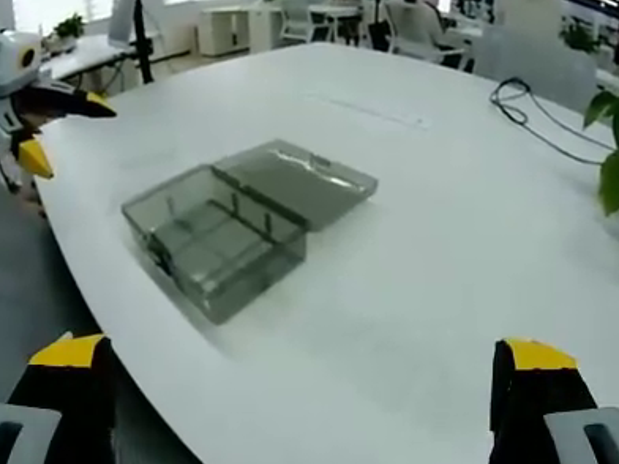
The extra depth of pixel 357,38 over pixel 431,27 is 2.06 m.
From where the picture was taken, pixel 425,22 is about 1.77 m away.
The picture puts pixel 75,5 at a depth of 2.84 m.
From the camera's viewpoint, the farther of pixel 90,136 and pixel 138,41 is pixel 138,41.
From where the picture was taken, pixel 183,19 is about 3.96 m away.
